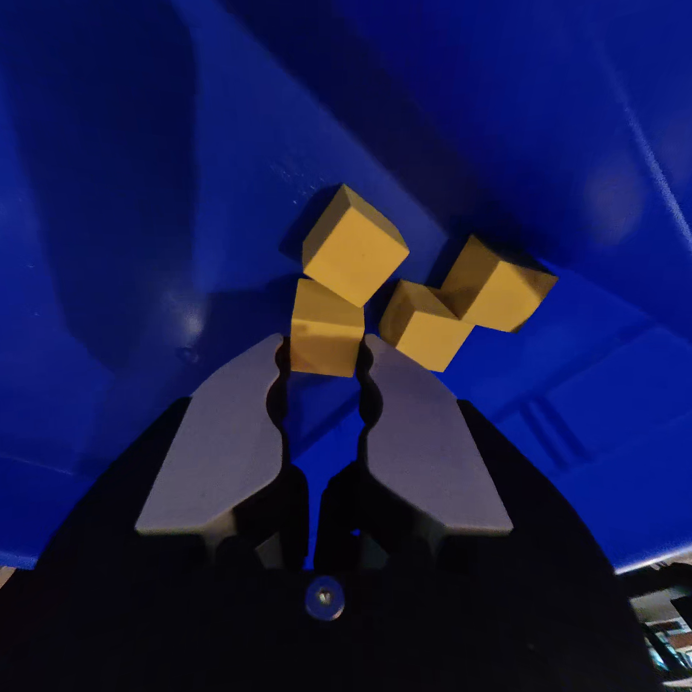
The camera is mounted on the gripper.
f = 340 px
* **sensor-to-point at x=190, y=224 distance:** 12 cm
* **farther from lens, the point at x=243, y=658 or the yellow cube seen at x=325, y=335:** the yellow cube seen at x=325, y=335
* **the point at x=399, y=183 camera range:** 12 cm
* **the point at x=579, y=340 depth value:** 12 cm
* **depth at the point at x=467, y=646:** 4 cm
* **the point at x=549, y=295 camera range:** 13 cm
